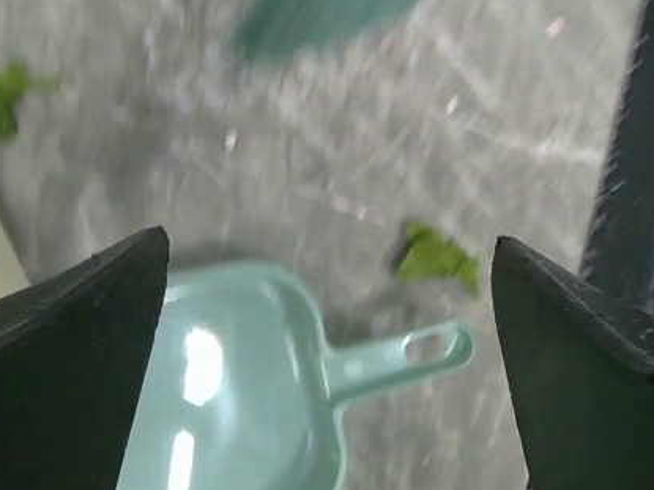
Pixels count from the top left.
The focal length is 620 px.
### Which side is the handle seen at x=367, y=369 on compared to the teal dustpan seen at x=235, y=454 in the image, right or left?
right

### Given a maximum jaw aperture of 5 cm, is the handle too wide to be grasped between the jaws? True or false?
false

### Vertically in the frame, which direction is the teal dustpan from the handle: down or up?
down

